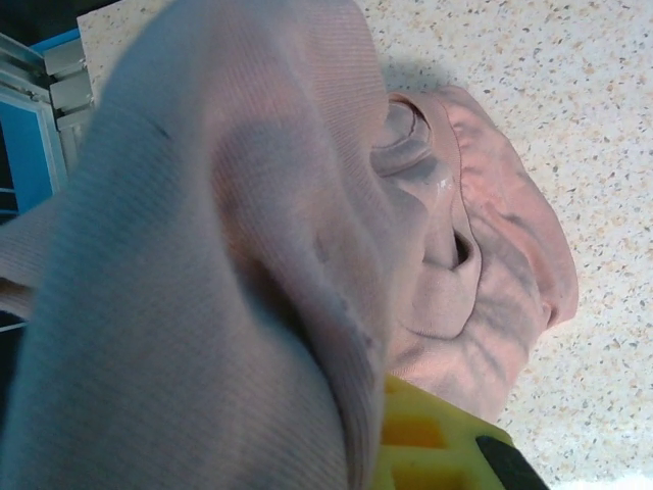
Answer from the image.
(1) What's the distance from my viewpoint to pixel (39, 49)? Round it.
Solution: 33 centimetres.
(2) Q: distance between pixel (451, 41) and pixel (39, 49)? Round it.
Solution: 33 centimetres.
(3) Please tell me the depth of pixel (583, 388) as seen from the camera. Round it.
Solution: 24 centimetres.
